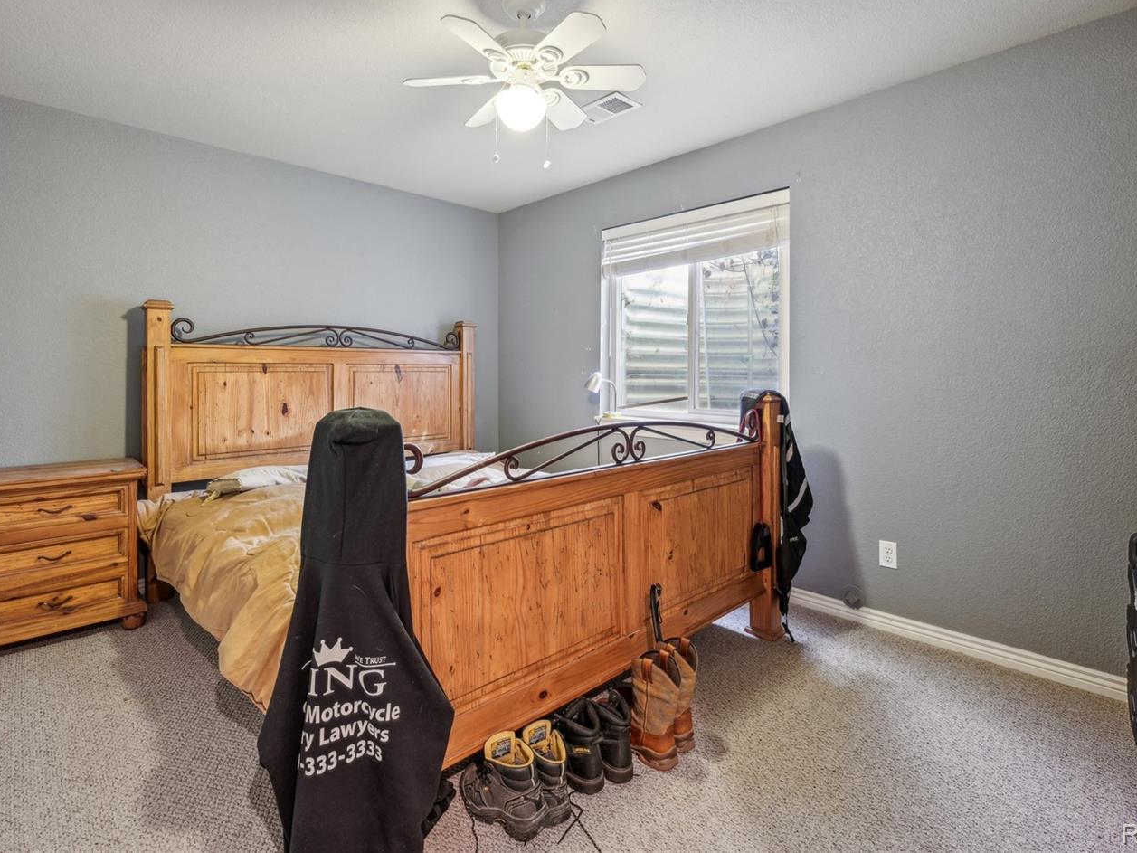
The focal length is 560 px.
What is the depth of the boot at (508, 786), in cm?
154.6
